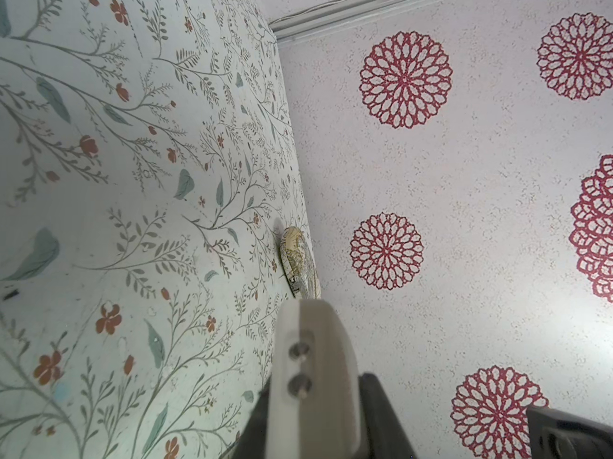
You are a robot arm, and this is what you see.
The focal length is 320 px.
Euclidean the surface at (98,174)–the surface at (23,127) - 4 cm.
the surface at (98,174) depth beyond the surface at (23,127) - 4 cm.
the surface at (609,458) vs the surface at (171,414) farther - The surface at (171,414).
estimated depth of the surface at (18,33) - 16 cm.
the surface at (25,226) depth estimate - 15 cm.
